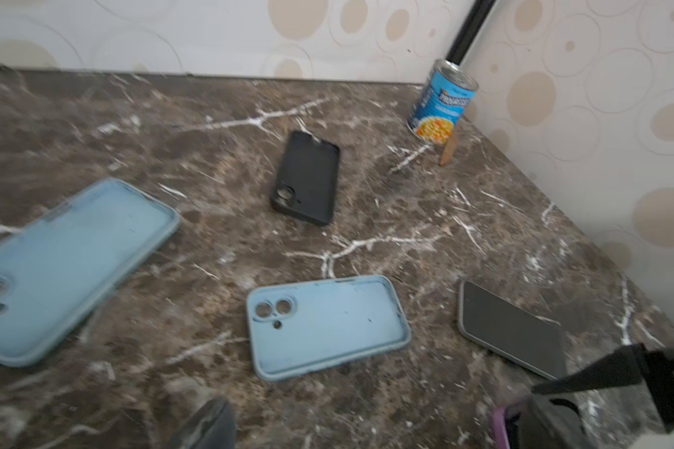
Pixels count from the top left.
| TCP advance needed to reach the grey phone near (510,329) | 24 centimetres |
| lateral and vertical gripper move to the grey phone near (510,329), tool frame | 16 centimetres to the right / 19 centimetres down |
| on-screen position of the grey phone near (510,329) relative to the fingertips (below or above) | above |
